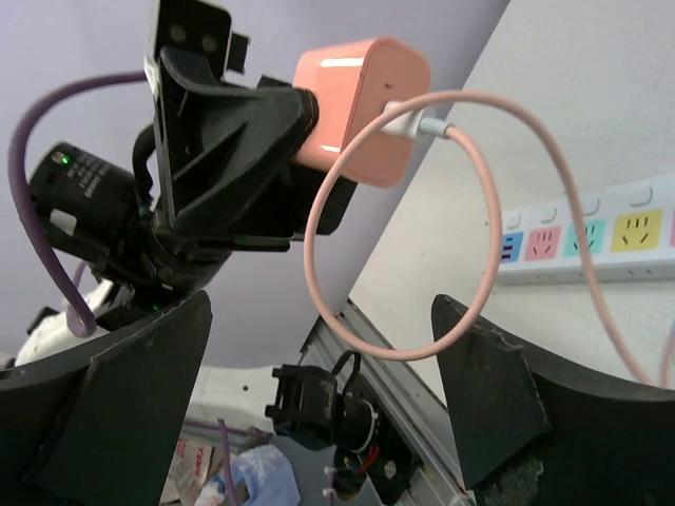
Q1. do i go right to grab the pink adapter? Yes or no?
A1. Yes

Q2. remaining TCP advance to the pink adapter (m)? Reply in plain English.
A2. Counting only the direction the gripper points, the pink adapter is ahead of the jaw tips by 0.034 m.

